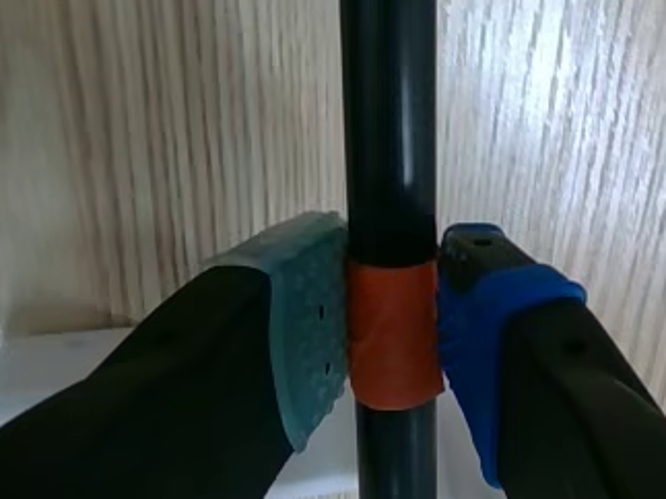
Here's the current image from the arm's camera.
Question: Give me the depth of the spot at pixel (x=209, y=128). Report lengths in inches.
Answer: 5.6in

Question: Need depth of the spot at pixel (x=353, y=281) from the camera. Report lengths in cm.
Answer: 11.7cm

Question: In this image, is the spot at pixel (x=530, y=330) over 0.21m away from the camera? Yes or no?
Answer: no

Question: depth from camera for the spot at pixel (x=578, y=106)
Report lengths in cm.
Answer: 15.3cm

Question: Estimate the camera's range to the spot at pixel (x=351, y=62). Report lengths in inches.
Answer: 4.1in

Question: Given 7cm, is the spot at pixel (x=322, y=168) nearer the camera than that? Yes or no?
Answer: no

